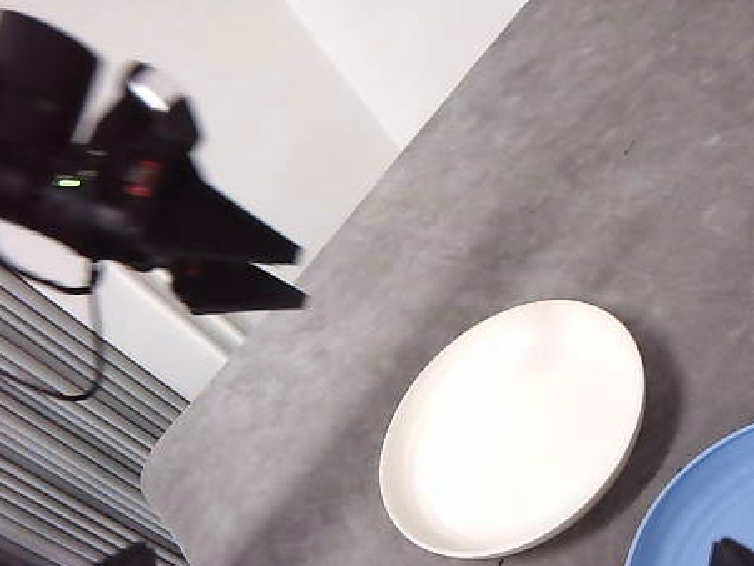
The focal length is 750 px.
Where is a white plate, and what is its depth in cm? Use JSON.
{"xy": [513, 428], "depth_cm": 50.7}
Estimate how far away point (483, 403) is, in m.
0.54
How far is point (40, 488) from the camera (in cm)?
137.3
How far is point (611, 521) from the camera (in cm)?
42.8
